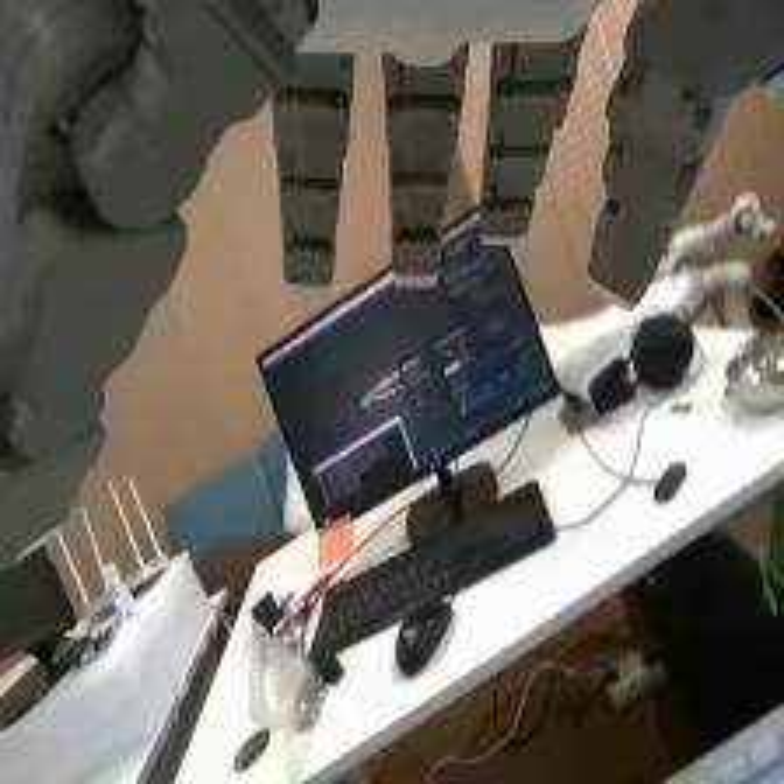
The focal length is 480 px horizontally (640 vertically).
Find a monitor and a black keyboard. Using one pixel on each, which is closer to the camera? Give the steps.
Monitor: pixel (386, 386), depth ≈ 98.9 cm
Black keyboard: pixel (516, 526), depth ≈ 80.0 cm
Compare the depths: 80.0 < 98.9
Answer: black keyboard
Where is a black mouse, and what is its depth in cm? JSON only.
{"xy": [421, 635], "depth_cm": 67.4}
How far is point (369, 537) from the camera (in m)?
1.11
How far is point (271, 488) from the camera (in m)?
2.64
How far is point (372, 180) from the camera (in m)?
2.67
